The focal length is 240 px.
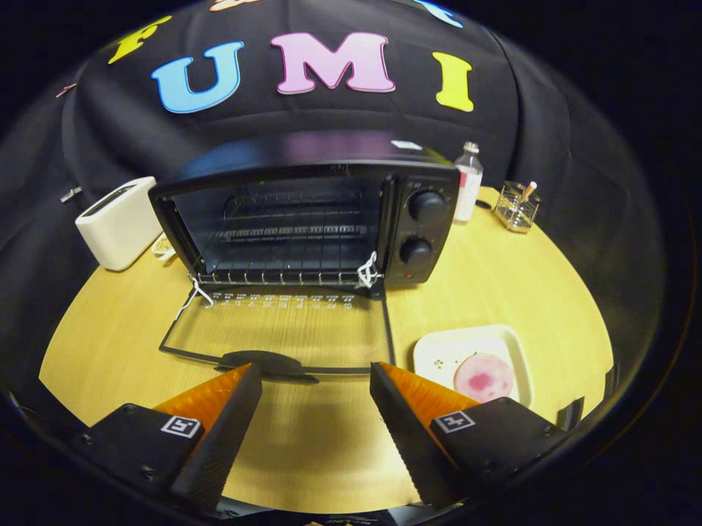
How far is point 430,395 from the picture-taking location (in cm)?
9.6

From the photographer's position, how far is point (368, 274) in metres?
0.291

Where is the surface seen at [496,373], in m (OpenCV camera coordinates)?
(0.183, 0.145, 0.217)

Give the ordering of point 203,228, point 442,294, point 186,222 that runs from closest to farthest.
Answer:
point 186,222 → point 203,228 → point 442,294

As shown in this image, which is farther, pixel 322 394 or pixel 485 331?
pixel 485 331

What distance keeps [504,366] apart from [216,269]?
1.356ft

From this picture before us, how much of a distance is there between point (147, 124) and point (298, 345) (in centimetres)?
92.1

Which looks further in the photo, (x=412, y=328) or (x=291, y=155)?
(x=412, y=328)

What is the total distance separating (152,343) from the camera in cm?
23.6

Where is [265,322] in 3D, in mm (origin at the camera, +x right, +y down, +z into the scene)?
(-109, 89, 288)

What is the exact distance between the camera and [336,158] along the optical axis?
0.199 metres

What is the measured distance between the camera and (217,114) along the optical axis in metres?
0.518

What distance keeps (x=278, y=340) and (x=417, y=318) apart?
182mm

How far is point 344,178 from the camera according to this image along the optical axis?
207 millimetres

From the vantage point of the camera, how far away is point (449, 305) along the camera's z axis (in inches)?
12.49

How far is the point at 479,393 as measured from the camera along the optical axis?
201 millimetres

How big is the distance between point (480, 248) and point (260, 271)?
0.399 meters
